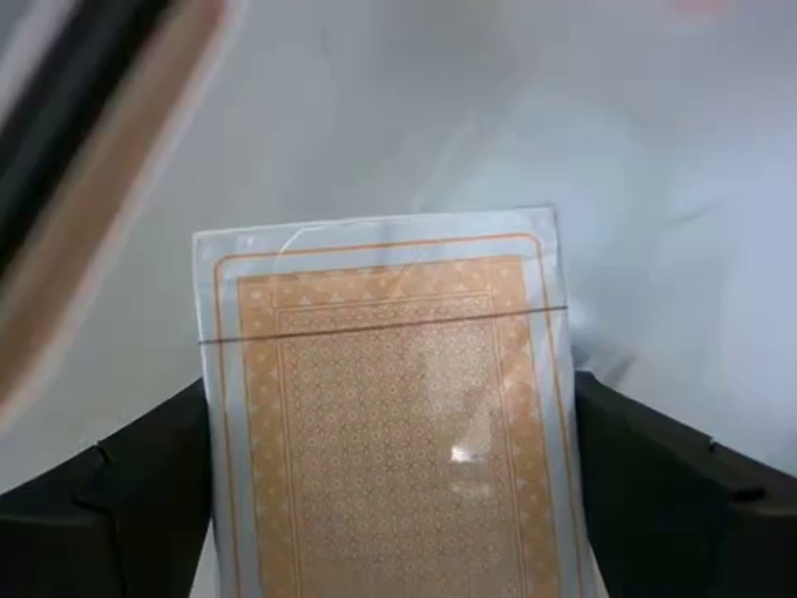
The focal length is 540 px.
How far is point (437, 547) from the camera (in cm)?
8.9
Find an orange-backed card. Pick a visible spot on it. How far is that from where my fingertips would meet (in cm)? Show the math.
Where the fingertips would meet: pixel (384, 398), depth ≈ 11.0 cm
Orange-backed card: pixel (391, 414), depth ≈ 8.9 cm
Forward = object depth − fingertip depth = 8.9 − 11.0 = -2.1 cm
Right of the fingertips ≈ -0.1 cm
Down from the fingertips ≈ -0.1 cm
Straight-line distance = √(forward² + right² + down²) = √((-2.1)² + (-0.1)² + (-0.1)²) = 2.1 cm
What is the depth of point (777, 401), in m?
0.164
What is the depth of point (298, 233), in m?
0.090
